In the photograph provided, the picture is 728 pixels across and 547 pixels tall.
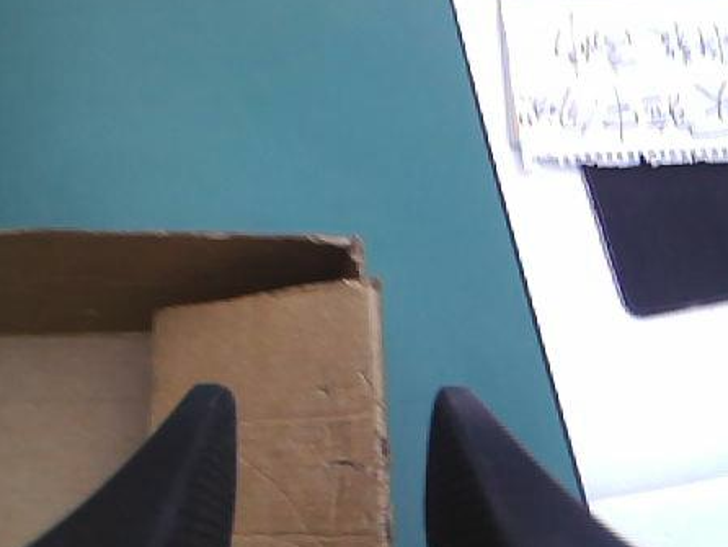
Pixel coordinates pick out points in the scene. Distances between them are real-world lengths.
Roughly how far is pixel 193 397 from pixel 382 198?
30.9 cm

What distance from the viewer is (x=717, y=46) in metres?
0.480

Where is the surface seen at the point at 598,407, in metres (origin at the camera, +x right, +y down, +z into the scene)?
(0.116, 0.066, 0.415)

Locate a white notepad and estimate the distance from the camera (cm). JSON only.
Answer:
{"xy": [635, 74], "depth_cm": 47.0}

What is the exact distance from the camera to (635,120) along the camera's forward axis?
1.515 ft

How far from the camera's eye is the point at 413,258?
40.7 cm

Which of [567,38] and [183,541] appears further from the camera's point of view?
[567,38]

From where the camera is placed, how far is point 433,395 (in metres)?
0.391

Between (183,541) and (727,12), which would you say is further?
(727,12)

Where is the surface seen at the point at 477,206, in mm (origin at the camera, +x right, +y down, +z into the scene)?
(58, -35, 418)

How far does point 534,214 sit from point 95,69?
24.7 centimetres

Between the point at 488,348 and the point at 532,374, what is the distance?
24 millimetres

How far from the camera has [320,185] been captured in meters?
0.414

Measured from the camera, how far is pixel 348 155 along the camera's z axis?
0.419 m

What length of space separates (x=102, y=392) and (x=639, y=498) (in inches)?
10.12

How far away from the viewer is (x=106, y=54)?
42.1cm

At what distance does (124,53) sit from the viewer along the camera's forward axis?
0.422 meters
